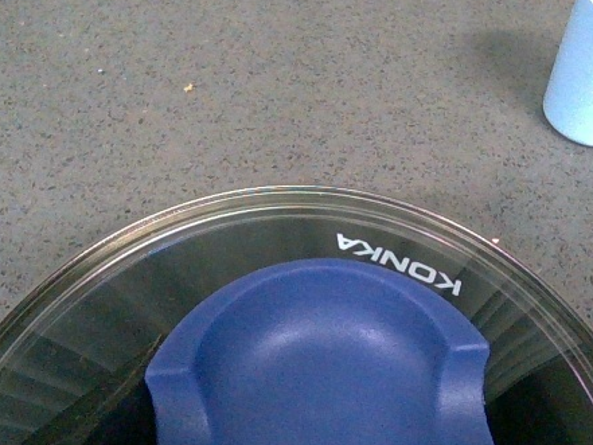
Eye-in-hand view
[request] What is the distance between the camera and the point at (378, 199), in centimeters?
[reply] 16.5 cm
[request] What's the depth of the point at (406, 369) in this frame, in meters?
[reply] 0.089 m
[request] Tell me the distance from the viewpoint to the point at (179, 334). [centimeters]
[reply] 8.9 cm
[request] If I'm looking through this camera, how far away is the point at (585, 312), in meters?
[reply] 0.242 m
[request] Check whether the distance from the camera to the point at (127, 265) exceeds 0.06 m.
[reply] yes
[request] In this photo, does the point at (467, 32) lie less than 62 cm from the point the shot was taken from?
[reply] yes
